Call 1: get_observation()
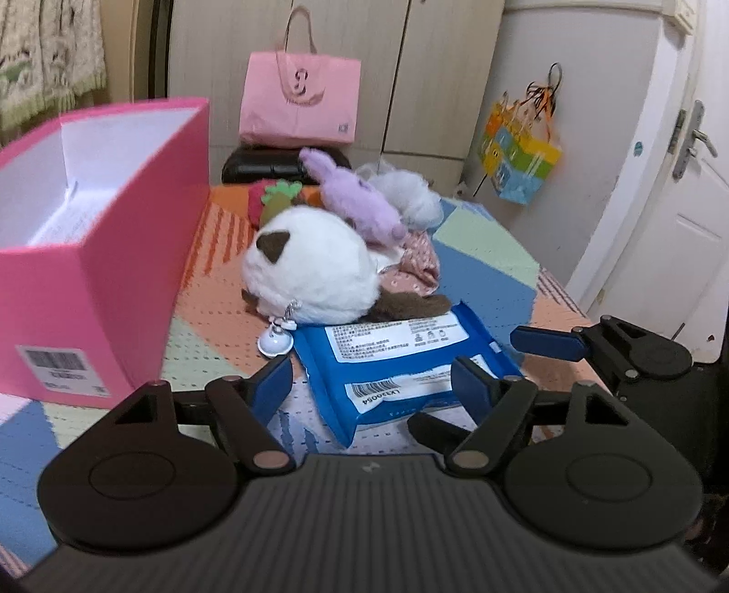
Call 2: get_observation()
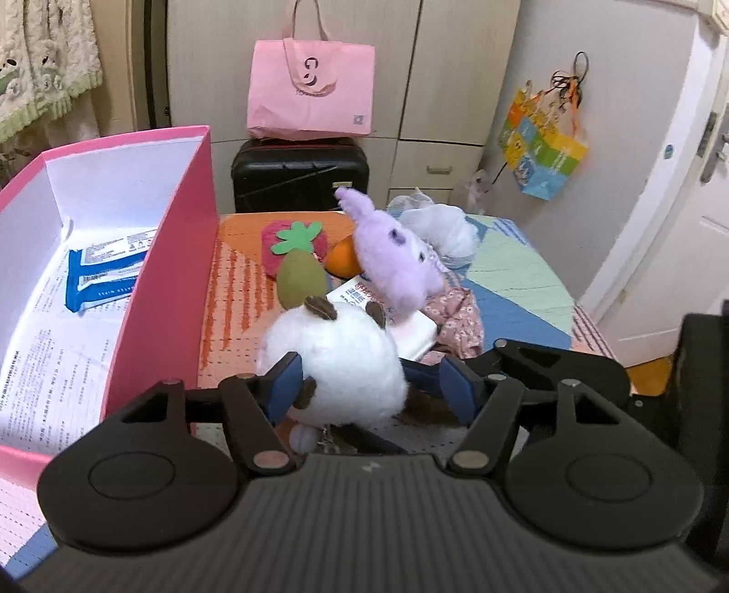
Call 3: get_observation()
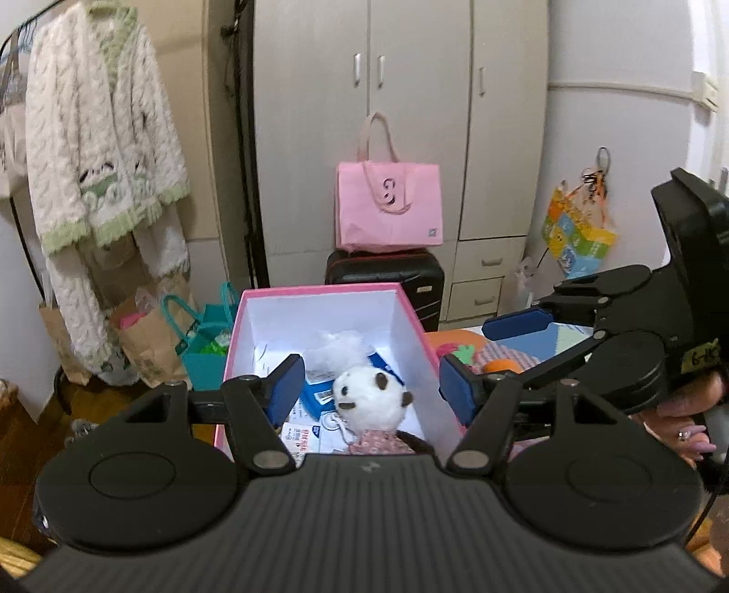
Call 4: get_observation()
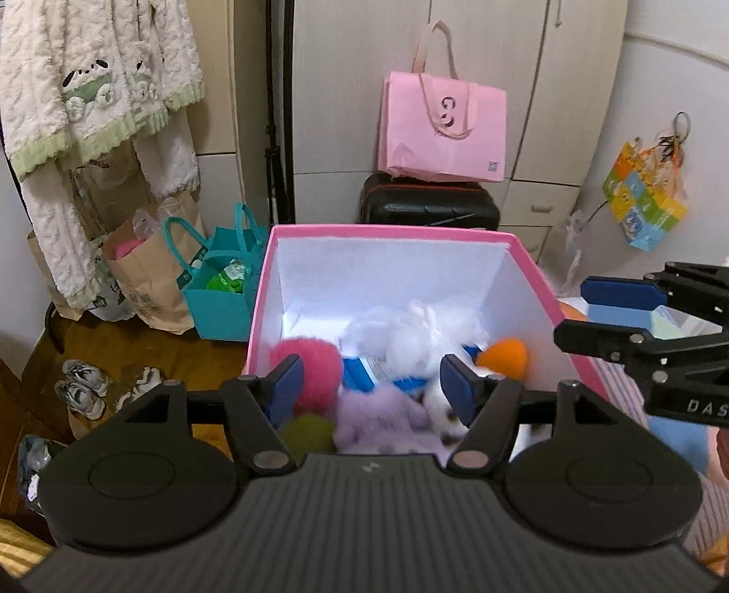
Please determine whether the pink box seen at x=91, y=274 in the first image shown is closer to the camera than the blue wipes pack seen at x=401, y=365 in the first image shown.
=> Yes
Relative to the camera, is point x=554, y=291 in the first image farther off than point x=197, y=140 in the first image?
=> Yes
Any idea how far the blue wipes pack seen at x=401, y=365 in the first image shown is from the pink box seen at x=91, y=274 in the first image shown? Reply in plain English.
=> Straight-line distance, the blue wipes pack seen at x=401, y=365 in the first image shown to the pink box seen at x=91, y=274 in the first image shown: 162 mm.
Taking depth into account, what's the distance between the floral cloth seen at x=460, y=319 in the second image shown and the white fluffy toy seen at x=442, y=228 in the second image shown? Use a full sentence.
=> The distance from the floral cloth seen at x=460, y=319 in the second image shown to the white fluffy toy seen at x=442, y=228 in the second image shown is 97 mm.
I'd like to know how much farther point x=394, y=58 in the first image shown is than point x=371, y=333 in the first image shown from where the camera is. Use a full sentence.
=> The camera's distance to point x=394, y=58 in the first image shown is greater than its distance to point x=371, y=333 in the first image shown by 696 mm.
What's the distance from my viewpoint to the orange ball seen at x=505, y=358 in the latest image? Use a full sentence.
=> Relative to the camera, the orange ball seen at x=505, y=358 in the latest image sits at a depth of 242 mm.
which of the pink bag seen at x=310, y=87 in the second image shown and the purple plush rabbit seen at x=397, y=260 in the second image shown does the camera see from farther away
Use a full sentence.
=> For the pink bag seen at x=310, y=87 in the second image shown versus the purple plush rabbit seen at x=397, y=260 in the second image shown, the deeper object is the pink bag.
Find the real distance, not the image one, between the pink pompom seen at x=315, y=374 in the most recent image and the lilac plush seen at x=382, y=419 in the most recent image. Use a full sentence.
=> As the crow flies, the pink pompom seen at x=315, y=374 in the most recent image to the lilac plush seen at x=382, y=419 in the most recent image is 59 mm.
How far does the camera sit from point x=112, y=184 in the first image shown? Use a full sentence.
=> The distance from the camera to point x=112, y=184 in the first image shown is 308 mm.
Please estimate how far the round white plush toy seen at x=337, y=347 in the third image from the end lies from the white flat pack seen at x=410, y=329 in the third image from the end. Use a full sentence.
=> A straight line from the round white plush toy seen at x=337, y=347 in the third image from the end to the white flat pack seen at x=410, y=329 in the third image from the end would be 83 mm long.
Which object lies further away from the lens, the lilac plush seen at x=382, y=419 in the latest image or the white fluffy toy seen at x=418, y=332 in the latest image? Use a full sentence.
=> Comparing the white fluffy toy seen at x=418, y=332 in the latest image and the lilac plush seen at x=382, y=419 in the latest image, the more distant object is the white fluffy toy.
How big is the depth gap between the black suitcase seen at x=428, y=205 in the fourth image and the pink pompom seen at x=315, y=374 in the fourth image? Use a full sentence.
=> Behind the pink pompom seen at x=315, y=374 in the fourth image, at a greater camera distance, sits the black suitcase seen at x=428, y=205 in the fourth image, by 576 mm.
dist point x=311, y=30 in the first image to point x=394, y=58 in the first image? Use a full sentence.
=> The Euclidean distance from point x=311, y=30 in the first image to point x=394, y=58 in the first image measures 275 mm.
